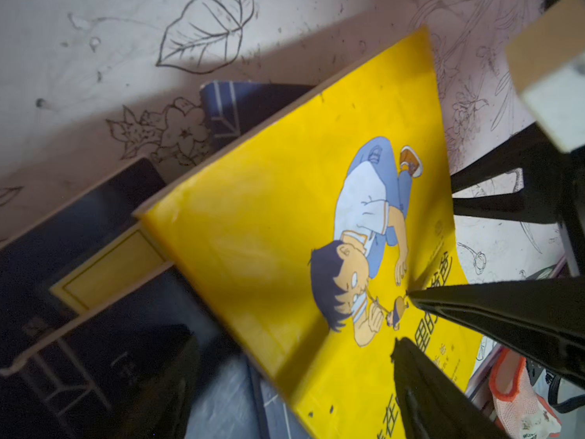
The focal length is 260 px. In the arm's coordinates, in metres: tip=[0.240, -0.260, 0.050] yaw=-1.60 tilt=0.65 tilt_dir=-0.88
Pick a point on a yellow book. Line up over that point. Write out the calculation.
Yellow book: pixel (302, 229)
Going straight down, the gripper lands at: (289, 351)
Gap right in the image: about 0.006 m
Gap up in the image: about 0.041 m
Image right, in the arm's axes = (cos(yaw), sin(yaw)) = (cos(-1.60), sin(-1.60)) = (-0.029, -1.000)
Image up, in the arm's axes = (-sin(yaw), cos(yaw)) = (1.000, -0.029)
Move = gap right * image right + gap up * image up = 0.006 * (-0.029, -1.000) + 0.041 * (1.000, -0.029) = (0.041, -0.007) m
New position = tip + move = (0.240, -0.260) + (0.041, -0.007) = (0.281, -0.267) m
Length of the move = sqrt(0.041^2 + (-0.007)^2) = 0.042 m
Lined up before moving (within 0.02 m)? 0.042 >= 0.02, so no
